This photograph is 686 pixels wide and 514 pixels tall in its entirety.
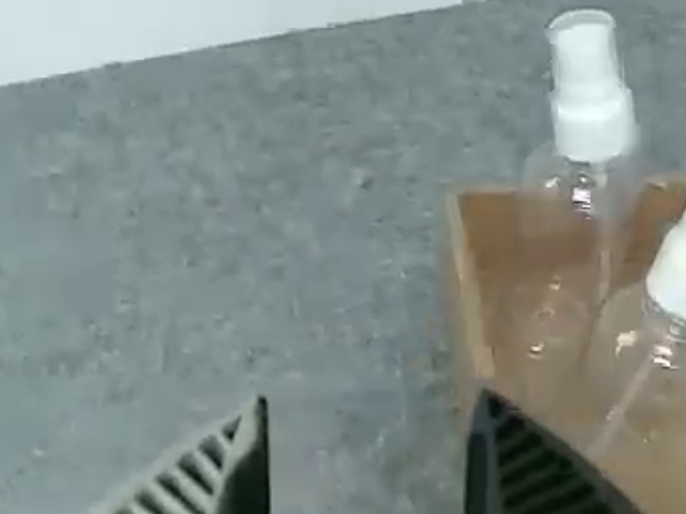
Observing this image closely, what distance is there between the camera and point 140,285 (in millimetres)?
346

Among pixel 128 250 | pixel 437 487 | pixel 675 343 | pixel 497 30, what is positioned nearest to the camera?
pixel 675 343

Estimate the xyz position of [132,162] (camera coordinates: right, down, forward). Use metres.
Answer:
(-0.088, -0.040, 0.382)

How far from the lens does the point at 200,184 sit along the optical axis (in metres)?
0.374

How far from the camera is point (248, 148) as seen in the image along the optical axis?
38.4 cm

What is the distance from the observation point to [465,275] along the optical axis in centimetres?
29.3

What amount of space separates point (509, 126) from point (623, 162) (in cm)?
12.4

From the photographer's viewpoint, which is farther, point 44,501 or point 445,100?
point 445,100

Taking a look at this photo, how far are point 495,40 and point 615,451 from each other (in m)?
0.202

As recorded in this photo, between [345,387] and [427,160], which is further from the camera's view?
[427,160]

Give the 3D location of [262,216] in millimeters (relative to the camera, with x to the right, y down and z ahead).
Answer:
(-32, -16, 363)

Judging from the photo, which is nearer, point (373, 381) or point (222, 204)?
point (373, 381)

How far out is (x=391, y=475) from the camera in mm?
299

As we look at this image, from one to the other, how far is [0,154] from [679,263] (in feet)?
0.938

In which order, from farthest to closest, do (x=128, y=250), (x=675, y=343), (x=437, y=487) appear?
(x=128, y=250) → (x=437, y=487) → (x=675, y=343)

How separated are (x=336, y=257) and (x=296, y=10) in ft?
0.468

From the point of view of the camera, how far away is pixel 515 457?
4.32 inches

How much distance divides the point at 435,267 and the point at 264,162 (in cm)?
8.8

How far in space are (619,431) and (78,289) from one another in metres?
0.206

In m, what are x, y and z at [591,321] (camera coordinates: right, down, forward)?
(0.091, 0.024, 0.328)

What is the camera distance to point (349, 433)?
30.8 cm

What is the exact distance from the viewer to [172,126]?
393 millimetres

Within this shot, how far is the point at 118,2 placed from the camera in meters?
0.406
